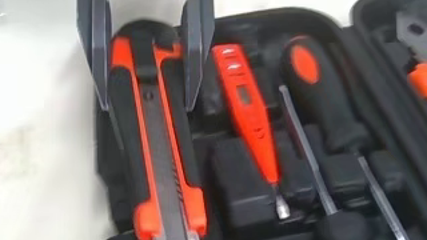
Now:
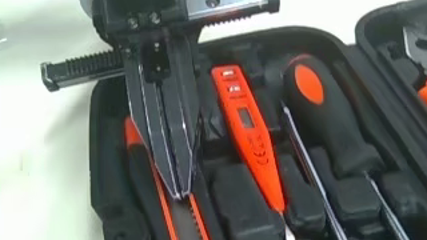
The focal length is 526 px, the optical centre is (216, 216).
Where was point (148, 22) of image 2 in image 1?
moved
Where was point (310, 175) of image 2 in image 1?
[303, 150]
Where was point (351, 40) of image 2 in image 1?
[347, 23]
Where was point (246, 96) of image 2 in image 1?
[245, 74]
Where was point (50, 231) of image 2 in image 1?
[54, 197]
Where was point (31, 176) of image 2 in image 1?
[36, 145]
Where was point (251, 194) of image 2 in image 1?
[247, 166]
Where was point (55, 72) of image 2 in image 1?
moved
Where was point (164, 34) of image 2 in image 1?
moved
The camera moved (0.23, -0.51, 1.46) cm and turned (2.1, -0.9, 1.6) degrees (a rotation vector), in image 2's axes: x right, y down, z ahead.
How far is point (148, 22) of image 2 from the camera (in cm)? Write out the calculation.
In image 1: it moved, so can't triangulate
Depth by eye ≈ 22.8 cm
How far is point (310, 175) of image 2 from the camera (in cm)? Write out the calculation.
In image 1: (303, 150)
Lens distortion: small
Corrected for the turn = (303, 150) rotated by (-2.1, 0.9, -1.6) degrees = (310, 167)
Parallax in y = 167 - 175 = -8 px, too small to triangulate
Depth by eye ≈ 23.9 cm
